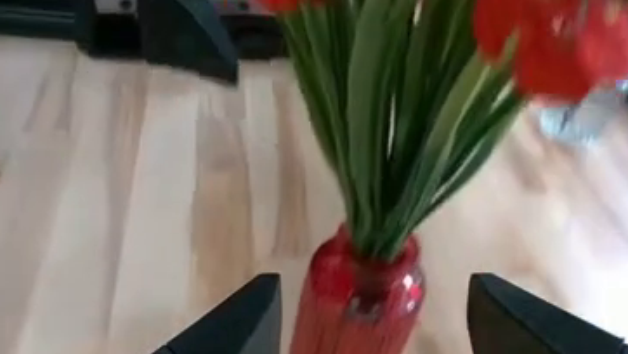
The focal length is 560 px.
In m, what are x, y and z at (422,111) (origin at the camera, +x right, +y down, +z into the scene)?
(0.029, -0.017, 0.151)

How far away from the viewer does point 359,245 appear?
197 mm

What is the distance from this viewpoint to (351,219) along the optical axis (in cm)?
19.1

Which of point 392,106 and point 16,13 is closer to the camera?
point 392,106

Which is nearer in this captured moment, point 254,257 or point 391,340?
point 391,340

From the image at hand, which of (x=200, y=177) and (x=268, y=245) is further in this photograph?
(x=200, y=177)

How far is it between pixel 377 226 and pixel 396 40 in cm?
6.8

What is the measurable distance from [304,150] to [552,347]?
42.0 cm

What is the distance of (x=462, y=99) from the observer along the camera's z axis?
143 millimetres

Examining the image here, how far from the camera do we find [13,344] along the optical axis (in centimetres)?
31.0

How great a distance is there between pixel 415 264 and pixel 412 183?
0.058 metres

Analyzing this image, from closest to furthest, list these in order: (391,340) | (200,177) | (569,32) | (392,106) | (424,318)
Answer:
(569,32), (392,106), (391,340), (424,318), (200,177)

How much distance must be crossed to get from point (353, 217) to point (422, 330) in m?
0.197

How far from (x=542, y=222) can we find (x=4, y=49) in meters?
0.508

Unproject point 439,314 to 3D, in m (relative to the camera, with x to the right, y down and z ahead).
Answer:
(0.084, 0.092, 0.369)

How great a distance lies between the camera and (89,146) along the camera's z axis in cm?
44.9

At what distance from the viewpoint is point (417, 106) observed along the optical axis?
0.149m

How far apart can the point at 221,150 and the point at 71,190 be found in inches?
4.68

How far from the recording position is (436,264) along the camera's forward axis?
404 millimetres

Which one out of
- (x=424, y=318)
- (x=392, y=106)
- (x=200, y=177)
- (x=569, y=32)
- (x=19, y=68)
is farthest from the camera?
(x=19, y=68)

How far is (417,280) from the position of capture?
0.217 m

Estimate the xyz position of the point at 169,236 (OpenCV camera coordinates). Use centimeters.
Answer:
(-9.9, 4.1, 38.9)

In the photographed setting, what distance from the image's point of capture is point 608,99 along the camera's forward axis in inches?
21.10
